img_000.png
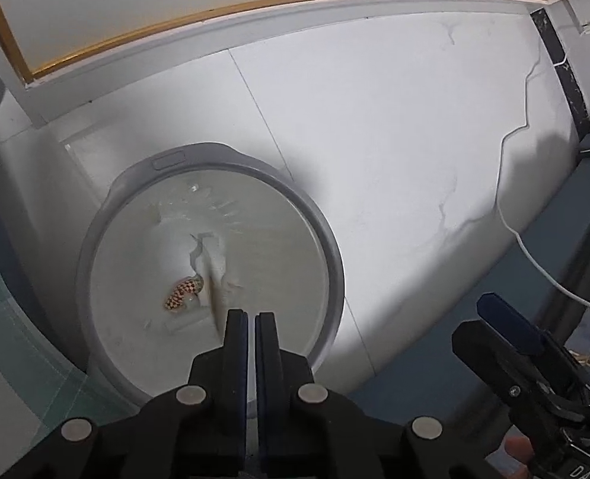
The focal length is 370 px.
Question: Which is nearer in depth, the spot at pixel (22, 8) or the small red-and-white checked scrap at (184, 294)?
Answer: the spot at pixel (22, 8)

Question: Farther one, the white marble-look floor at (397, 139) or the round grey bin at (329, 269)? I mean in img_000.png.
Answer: the white marble-look floor

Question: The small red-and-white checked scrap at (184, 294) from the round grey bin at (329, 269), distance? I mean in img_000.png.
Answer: ~239 mm

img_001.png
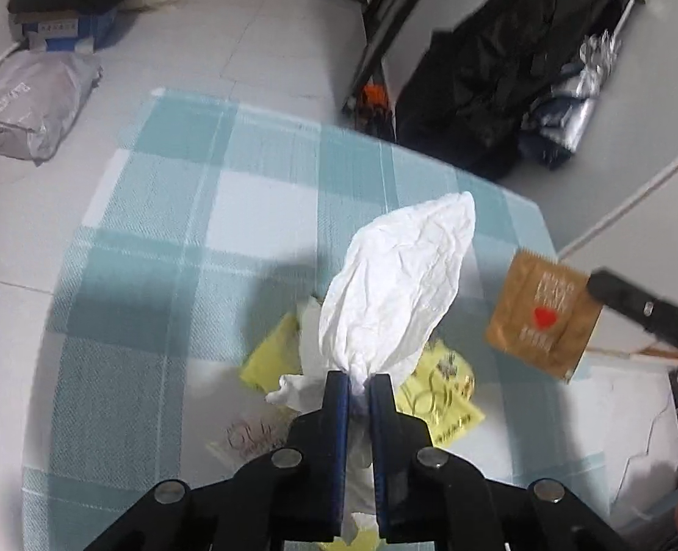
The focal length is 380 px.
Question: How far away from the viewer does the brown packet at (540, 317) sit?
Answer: ~193 mm

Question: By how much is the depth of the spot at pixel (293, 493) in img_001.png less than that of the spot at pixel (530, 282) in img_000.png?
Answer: 496 mm

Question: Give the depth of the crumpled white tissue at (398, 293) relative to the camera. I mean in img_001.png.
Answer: ~129 mm

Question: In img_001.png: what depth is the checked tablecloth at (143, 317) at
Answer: ~184 mm

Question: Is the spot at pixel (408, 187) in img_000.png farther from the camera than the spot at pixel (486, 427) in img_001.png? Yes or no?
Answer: yes

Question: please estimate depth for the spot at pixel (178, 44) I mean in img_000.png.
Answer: ~386 mm

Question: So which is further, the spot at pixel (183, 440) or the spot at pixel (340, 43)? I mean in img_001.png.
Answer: the spot at pixel (340, 43)

